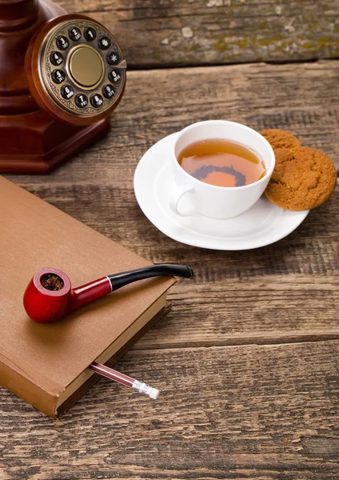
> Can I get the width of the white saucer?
139 mm
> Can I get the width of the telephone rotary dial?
99 mm
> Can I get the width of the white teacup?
88 mm
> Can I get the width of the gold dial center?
37 mm
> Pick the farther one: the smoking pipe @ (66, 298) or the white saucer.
The white saucer
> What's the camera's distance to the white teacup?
827 mm
